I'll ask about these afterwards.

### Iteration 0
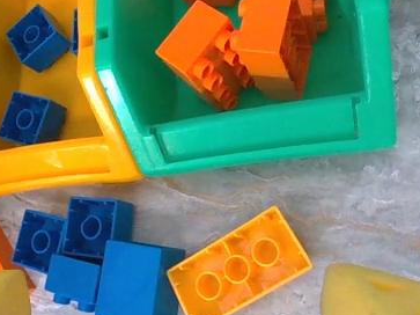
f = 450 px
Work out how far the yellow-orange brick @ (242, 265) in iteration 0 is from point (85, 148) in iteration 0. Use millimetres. 99 mm.

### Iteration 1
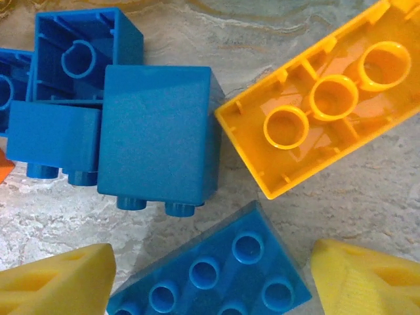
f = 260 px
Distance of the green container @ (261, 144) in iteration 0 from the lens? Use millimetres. 212 mm.
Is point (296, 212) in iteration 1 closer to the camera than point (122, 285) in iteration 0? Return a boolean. True

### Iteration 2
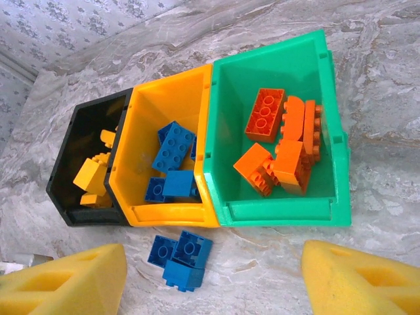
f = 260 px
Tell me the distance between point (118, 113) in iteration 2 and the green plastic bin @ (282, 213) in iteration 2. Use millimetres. 290 mm.
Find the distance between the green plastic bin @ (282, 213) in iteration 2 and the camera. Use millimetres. 233 mm.
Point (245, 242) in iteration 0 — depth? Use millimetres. 225 mm.
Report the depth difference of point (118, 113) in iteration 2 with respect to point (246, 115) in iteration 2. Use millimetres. 56 mm.
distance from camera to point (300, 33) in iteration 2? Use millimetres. 361 mm.
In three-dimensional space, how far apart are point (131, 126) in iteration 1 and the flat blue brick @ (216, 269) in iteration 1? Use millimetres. 49 mm.
